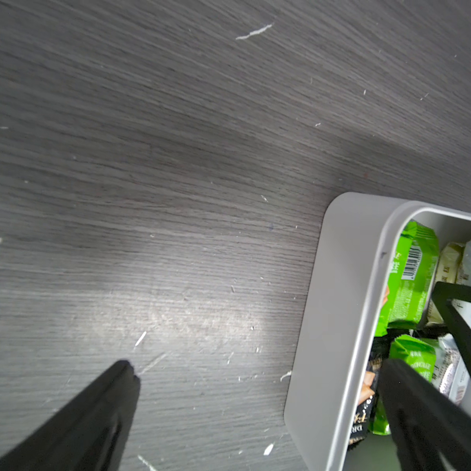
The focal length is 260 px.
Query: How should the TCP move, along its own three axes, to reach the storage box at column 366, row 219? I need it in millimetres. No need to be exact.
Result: right: 67, then up: 24, then forward: 76
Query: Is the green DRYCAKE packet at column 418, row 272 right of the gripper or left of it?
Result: right
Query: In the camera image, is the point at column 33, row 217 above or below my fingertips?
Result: above
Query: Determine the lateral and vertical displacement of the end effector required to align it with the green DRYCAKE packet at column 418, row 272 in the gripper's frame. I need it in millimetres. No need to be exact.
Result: right: 129, then down: 31
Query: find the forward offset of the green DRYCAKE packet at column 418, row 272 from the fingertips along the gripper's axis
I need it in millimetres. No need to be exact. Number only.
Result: 104
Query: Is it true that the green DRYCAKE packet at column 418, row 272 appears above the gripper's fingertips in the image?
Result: yes
